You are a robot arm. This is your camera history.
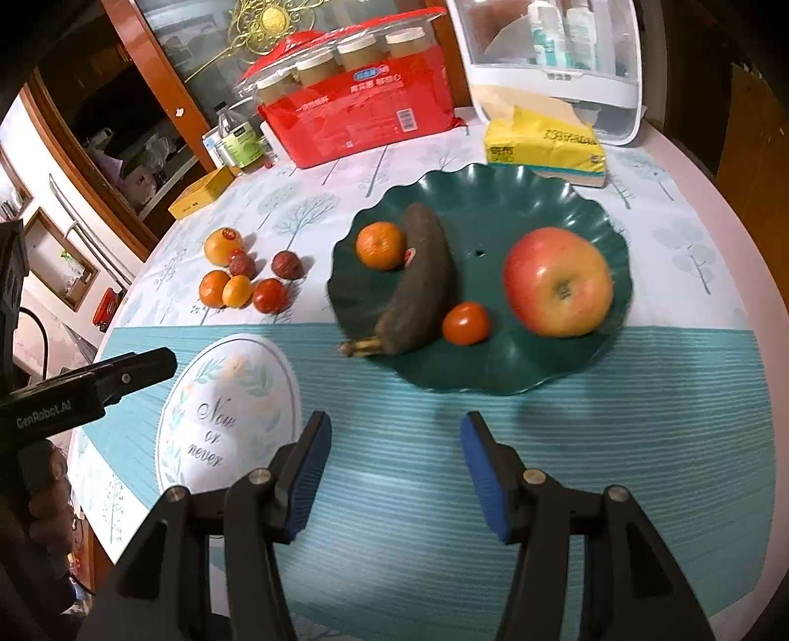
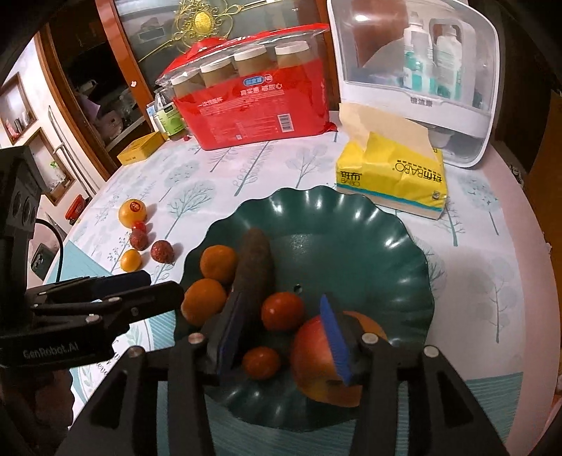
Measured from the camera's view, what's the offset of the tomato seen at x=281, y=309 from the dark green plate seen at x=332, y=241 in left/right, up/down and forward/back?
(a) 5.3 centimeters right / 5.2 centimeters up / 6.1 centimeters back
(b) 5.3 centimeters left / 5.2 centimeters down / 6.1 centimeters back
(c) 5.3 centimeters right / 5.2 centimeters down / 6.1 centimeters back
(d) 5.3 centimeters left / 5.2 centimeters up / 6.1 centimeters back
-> (b)
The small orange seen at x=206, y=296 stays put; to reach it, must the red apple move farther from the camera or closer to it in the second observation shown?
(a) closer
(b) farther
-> (b)
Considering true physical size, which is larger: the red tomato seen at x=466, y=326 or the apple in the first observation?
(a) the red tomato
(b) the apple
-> (b)
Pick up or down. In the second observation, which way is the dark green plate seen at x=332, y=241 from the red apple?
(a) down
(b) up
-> (b)
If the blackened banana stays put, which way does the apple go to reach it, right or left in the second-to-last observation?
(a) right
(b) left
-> (b)
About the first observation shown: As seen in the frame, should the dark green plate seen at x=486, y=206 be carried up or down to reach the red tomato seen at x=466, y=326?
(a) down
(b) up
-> (a)
